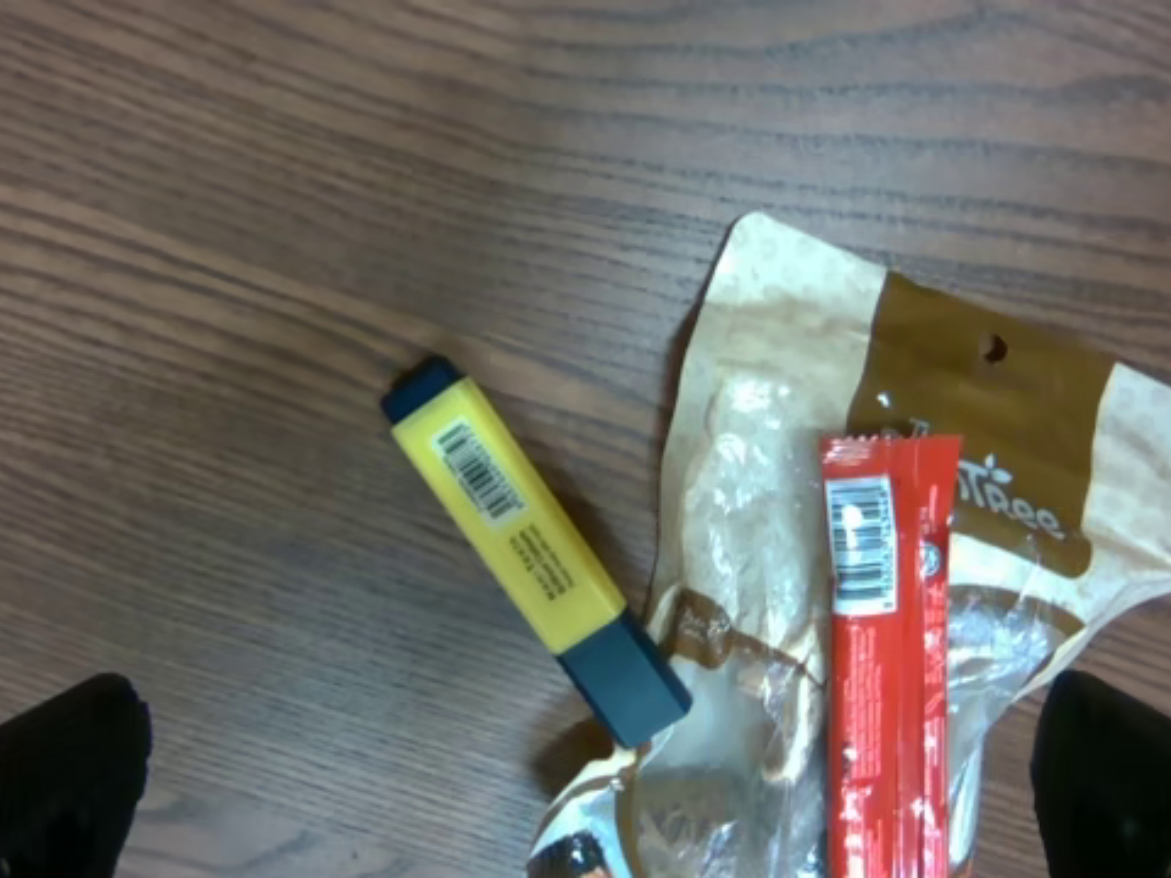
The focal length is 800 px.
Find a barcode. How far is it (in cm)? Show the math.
Pixel: (864, 537)
Edges: (858, 478), (869, 612)
Size in the image = sqrt((869 - 858)^2 + (612 - 478)^2) = 134 px
Real size: about 3.2 cm
Distance from the camera = focal length * real size / size in the image = 800 * 3.2 / 134 = 19.1 cm
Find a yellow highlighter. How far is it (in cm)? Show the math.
Pixel: (452, 435)
Edges: (409, 373), (659, 731)
Size in the image = sqrt((659 - 409)^2 + (731 - 373)^2) = 437 px
Real size: about 11.8 cm
Distance from the camera = focal length * real size / size in the image = 800 * 11.8 / 437 = 21.6 cm
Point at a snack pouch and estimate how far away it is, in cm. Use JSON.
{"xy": [837, 349], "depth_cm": 20.5}
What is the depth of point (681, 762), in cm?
22.2
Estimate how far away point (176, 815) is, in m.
0.24
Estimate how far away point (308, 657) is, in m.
0.23
